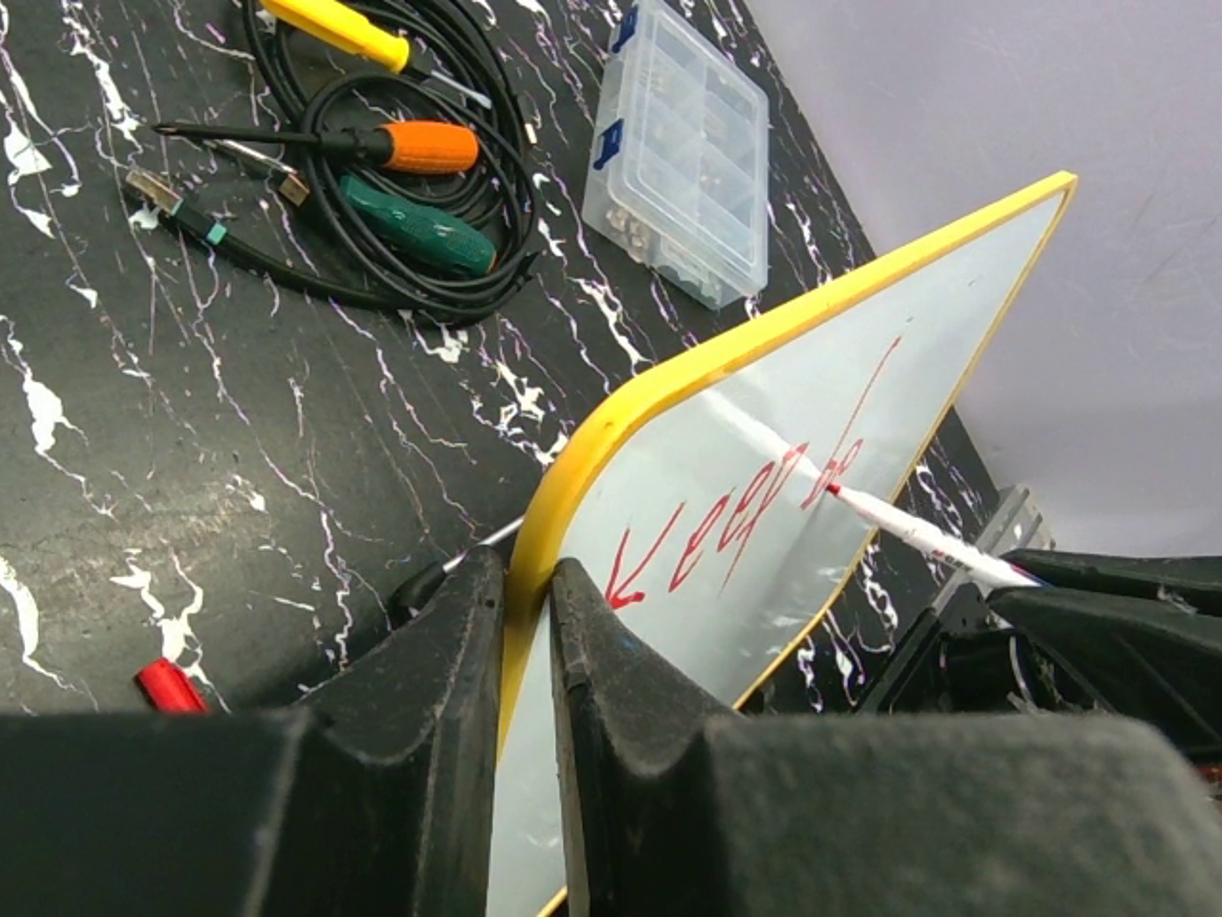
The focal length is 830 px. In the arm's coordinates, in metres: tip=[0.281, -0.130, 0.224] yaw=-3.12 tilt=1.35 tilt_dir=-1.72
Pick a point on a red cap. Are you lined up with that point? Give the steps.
Red cap: pixel (161, 679)
Spot straight below the gripper: (523, 565)
Offset right in the picture ≈ -0.010 m
Offset up in the picture ≈ 0.004 m
Picture right, in the arm's axes = (cos(yaw), sin(yaw)) = (cos(-3.12), sin(-3.12)) = (-1.000, -0.022)
Picture up, in the arm's axes = (-sin(yaw), cos(yaw)) = (0.022, -1.000)
Move = offset right × picture right + offset up × picture up = -0.010 × (-1.000, -0.022) + 0.004 × (0.022, -1.000) = (0.010, -0.004) m
Goal = tip + move = (0.281, -0.130) + (0.010, -0.004) = (0.291, -0.134) m
Length of the move = √(0.010² + (-0.004)²) = 0.011 m
Lined up (within 0.02 m)? 0.011 < 0.02, so yes
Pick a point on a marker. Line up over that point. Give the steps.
Marker: pixel (913, 530)
Spot straight below the gripper: (523, 565)
Offset right in the picture ≈ 0.194 m
Offset up in the picture ≈ 0.056 m
Picture right, in the arm's axes = (cos(yaw), sin(yaw)) = (cos(-3.12), sin(-3.12)) = (-1.000, -0.022)
Picture up, in the arm's axes = (-sin(yaw), cos(yaw)) = (0.022, -1.000)
Move = offset right × picture right + offset up × picture up = 0.194 × (-1.000, -0.022) + 0.056 × (0.022, -1.000) = (-0.193, -0.060) m
Goal = tip + move = (0.281, -0.130) + (-0.193, -0.060) = (0.088, -0.190) m
Length of the move = √((-0.193)² + (-0.060)²) = 0.202 m
Already lined up (within 0.02 m)? 0.202 ≥ 0.02, so no
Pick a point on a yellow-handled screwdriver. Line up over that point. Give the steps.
Yellow-handled screwdriver: pixel (375, 39)
Spot straight below the gripper: (523, 565)
Offset right in the picture ≈ 0.030 m, ignoring height (the point only appears left of the landing spot because of the viewpoint)
Offset up in the picture ≈ 0.333 m
Picture right, in the arm's axes = (cos(yaw), sin(yaw)) = (cos(-3.12), sin(-3.12)) = (-1.000, -0.022)
Picture up, in the arm's axes = (-sin(yaw), cos(yaw)) = (0.022, -1.000)
Move = offset right × picture right + offset up × picture up = 0.030 × (-1.000, -0.022) + 0.333 × (0.022, -1.000) = (-0.023, -0.334) m
Goal = tip + move = (0.281, -0.130) + (-0.023, -0.334) = (0.258, -0.464) m
Length of the move = √((-0.023)² + (-0.334)²) = 0.335 m
Already lined up (within 0.02 m)? 0.335 ≥ 0.02, so no
